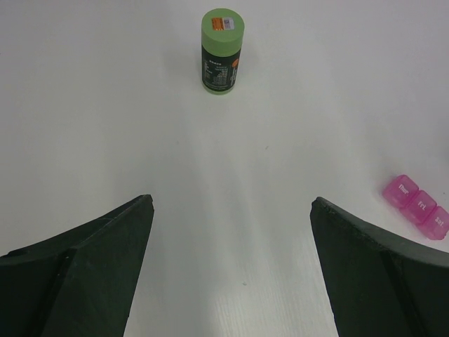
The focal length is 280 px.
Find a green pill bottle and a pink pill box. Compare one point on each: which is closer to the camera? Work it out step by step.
Green pill bottle: pixel (222, 26), depth ≈ 30.5 cm
Pink pill box: pixel (414, 203), depth ≈ 34.8 cm
Depths: 30.5 < 34.8
Answer: green pill bottle
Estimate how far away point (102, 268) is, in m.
0.09
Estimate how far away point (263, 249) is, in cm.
33.7
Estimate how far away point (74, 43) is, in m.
0.41
